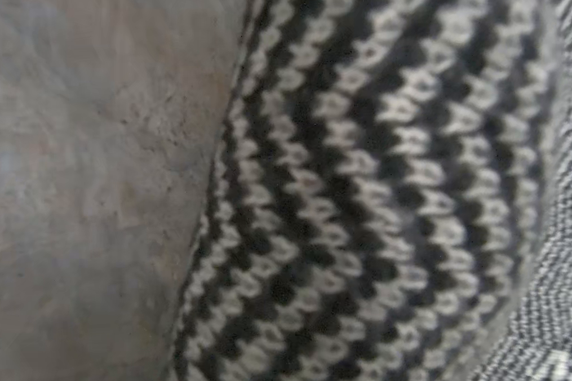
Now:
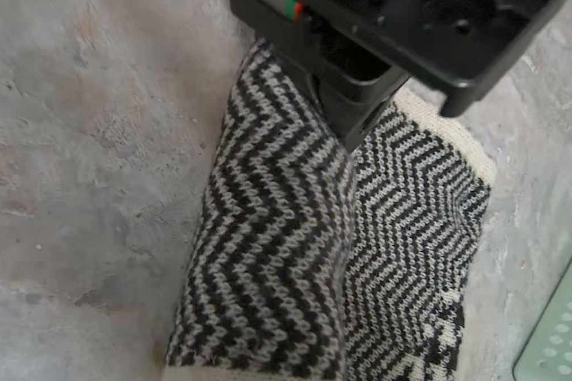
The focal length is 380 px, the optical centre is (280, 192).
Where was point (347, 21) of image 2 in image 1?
moved
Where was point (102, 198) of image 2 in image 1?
[128, 246]
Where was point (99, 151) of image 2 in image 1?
[133, 155]
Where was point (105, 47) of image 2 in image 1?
out of view
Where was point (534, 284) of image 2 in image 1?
out of view
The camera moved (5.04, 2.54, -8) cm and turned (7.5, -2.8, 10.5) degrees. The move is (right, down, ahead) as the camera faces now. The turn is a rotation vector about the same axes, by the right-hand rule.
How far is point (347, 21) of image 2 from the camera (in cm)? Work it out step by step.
Match in image 1: it moved, so can't triangulate
Estimated depth ≈ 10.9 cm
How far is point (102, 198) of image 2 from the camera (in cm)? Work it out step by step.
Match in image 1: (128, 246)
Lens distortion: small
Corrected for the turn = (128, 246) rotated by (-7.5, 2.8, -10.5) degrees = (162, 322)
Parallax in y = 322 − 198 = 124 px
Pixels from centre = 322 − 192 = 130 px
Depth = (focal length × move down − pixels from centre × move ahead) ÷ parallax = (380 × 2.54 − 130 × (-8)) ÷ 124 = (965.2 − (-1040)) ÷ 124 = 2005.2 ÷ 124 = 16.2 cm
